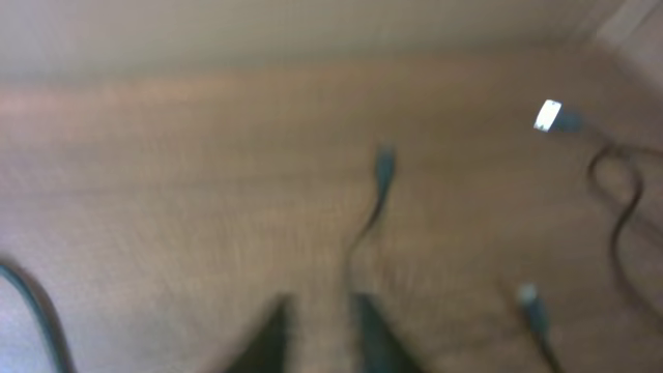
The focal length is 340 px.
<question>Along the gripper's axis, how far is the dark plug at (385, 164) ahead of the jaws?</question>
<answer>About 6.1 inches</answer>
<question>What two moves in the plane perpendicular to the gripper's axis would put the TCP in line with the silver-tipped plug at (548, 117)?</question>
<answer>Right 7.5 inches, up 0.2 inches</answer>
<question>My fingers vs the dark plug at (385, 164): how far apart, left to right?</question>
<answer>Right 1.6 inches</answer>
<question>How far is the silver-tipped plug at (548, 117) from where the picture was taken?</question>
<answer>About 11.4 inches</answer>
